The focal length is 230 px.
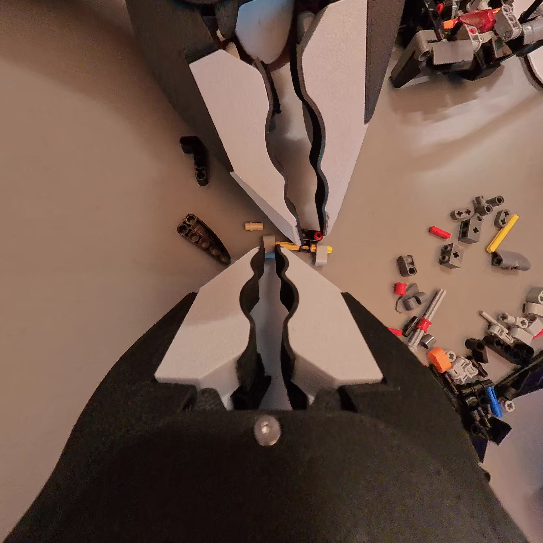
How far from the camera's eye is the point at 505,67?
20.4 cm

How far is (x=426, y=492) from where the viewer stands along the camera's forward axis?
0.138 ft

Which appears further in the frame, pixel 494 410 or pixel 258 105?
pixel 494 410

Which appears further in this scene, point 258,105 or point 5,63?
point 5,63

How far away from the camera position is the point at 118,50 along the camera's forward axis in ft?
0.527

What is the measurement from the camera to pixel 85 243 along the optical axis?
144 mm

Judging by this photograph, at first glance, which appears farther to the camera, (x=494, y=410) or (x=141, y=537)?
(x=494, y=410)

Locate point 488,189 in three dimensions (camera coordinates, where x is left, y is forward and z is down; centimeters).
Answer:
(-17.5, 18.8, -6.7)

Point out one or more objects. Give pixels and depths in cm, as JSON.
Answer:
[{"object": "small sub-assembly", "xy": [304, 248], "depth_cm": 16.0}, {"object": "small tan peg", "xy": [253, 226], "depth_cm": 15.5}]

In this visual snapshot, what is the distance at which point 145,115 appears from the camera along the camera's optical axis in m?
0.158

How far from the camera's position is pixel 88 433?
5.2 cm

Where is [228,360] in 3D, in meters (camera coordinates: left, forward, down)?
(0.013, 0.067, 0.026)

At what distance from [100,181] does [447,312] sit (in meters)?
0.259

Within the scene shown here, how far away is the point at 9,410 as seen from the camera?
0.129 m

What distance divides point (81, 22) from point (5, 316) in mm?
203

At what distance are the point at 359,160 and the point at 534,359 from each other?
19.7 centimetres

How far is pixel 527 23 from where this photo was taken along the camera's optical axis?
16.7cm

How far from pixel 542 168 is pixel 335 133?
22.3 centimetres
